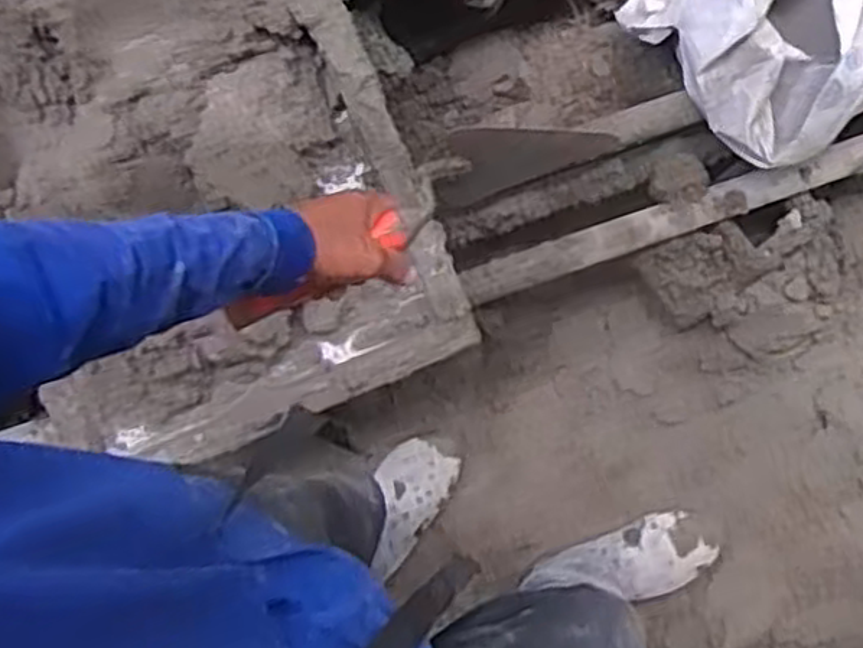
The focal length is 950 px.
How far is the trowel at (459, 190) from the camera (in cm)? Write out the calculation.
Edge pixels: (227, 317), (604, 133)
Actual size: about 33.4 cm
Size in pixels = sqrt((604 - 227)^2 + (317 - 133)^2) = 420 px
Distance = focal length * actual size / size in pixels = 950 * 33.4 / 420 = 75.5 cm
